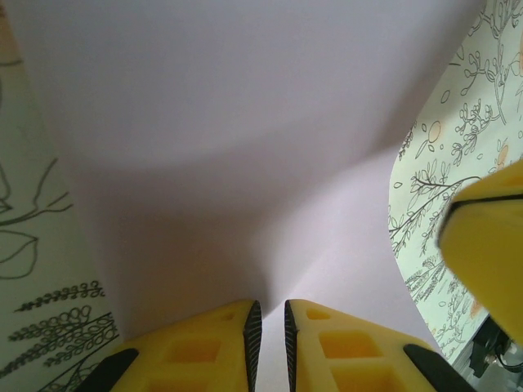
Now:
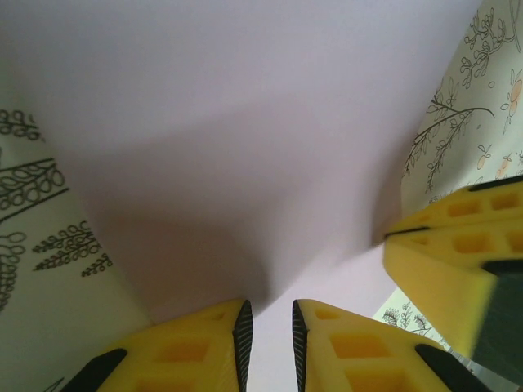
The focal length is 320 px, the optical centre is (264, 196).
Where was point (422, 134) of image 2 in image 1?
[417, 212]
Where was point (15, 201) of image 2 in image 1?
[97, 341]
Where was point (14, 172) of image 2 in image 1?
[98, 321]
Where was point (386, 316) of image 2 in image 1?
hidden
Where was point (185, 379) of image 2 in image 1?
on the gripper
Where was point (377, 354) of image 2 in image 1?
on the gripper
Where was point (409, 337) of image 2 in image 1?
on the gripper
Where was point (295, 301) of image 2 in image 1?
on the gripper
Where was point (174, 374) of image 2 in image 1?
on the gripper
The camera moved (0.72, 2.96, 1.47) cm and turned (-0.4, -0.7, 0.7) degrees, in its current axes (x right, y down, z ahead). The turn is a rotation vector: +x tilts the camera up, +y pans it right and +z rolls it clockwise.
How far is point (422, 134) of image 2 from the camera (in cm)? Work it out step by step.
In image 1: (417, 212)
Lens distortion: small
Without the rotation = (417, 212) rotated by (0.4, 0.7, -0.7) degrees = (422, 208)
Shift in y = 208 - 134 = 74 px
Pixels from centre = 208 - 196 = 12 px
Depth = (focal length * move down - pixels from centre * move ahead) / shift = (320 * 2.96 - 12 * 1.47) / 74 = (947.2 - 17.64) / 74 = 929.56 / 74 = 12.6 cm
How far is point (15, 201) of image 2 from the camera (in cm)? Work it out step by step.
In image 1: (97, 341)
Lens distortion: small
Without the rotation = (97, 341) rotated by (0.4, 0.7, -0.7) degrees = (104, 339)
Shift in y = 339 - 201 = 138 px
Pixels from centre = 339 - 196 = 143 px
Depth = (focal length * move down - pixels from centre * move ahead) / shift = (320 * 2.96 - 143 * 1.47) / 138 = (947.2 - 210.21) / 138 = 736.99 / 138 = 5.3 cm
